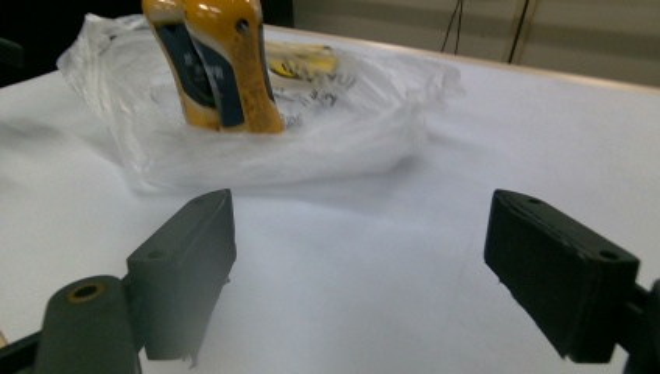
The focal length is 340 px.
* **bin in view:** no
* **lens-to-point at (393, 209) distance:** 25.7 centimetres
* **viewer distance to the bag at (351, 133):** 33.3 centimetres
